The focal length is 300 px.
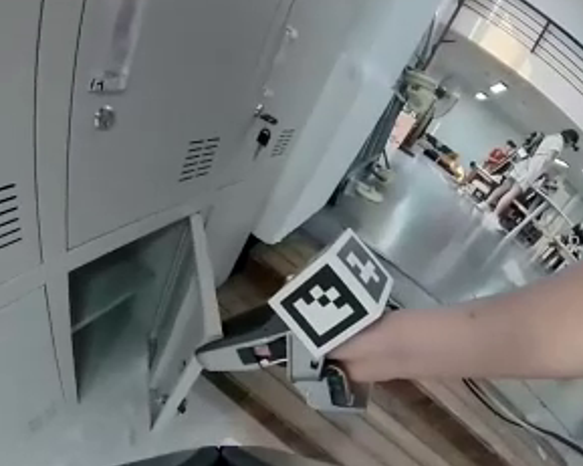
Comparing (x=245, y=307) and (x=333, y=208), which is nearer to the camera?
(x=245, y=307)

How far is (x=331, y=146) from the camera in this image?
763mm

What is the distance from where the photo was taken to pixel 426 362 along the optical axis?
25.0cm

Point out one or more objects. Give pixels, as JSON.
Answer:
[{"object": "door", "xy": [172, 325]}]

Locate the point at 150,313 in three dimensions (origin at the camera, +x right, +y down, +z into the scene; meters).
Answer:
(-0.347, 0.194, 0.683)

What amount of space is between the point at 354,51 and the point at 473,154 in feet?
19.12

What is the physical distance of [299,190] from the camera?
31.59 inches

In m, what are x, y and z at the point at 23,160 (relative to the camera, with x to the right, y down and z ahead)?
(-0.197, -0.068, 0.180)

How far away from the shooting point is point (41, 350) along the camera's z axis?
29.3cm

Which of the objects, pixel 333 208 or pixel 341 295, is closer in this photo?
pixel 341 295

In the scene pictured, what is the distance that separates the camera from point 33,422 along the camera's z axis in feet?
1.11

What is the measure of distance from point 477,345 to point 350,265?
12.7 centimetres

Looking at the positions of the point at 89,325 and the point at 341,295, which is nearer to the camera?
the point at 341,295

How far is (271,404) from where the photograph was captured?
2.363 ft

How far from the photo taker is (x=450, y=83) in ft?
17.22

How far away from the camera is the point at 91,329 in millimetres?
626

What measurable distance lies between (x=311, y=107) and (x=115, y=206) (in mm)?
516

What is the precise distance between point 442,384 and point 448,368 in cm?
88.8
